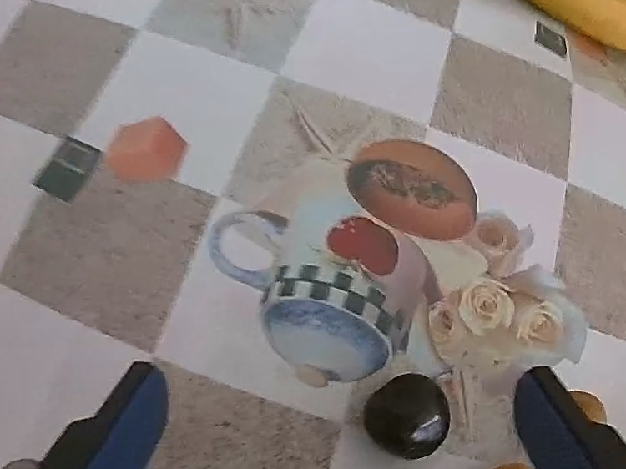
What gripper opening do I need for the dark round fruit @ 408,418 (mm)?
25 millimeters or so.
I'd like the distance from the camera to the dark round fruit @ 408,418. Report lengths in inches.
Depth: 5.7 inches.
